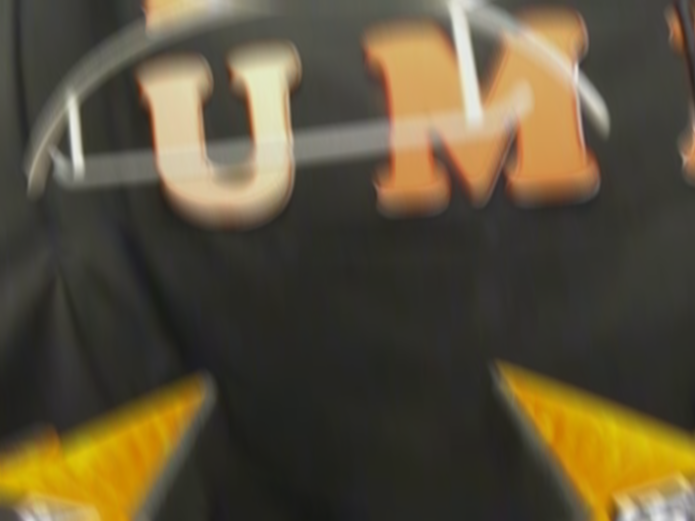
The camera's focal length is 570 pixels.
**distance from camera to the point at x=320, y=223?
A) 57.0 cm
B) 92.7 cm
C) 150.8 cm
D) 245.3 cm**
B) 92.7 cm

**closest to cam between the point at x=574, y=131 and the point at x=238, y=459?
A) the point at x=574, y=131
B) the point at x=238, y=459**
A) the point at x=574, y=131

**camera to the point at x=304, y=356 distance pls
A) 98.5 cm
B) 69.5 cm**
A) 98.5 cm

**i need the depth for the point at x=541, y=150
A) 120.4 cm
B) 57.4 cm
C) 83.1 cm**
C) 83.1 cm

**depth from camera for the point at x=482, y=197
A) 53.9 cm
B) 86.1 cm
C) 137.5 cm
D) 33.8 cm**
B) 86.1 cm

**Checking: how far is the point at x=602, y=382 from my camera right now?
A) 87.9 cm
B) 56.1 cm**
A) 87.9 cm

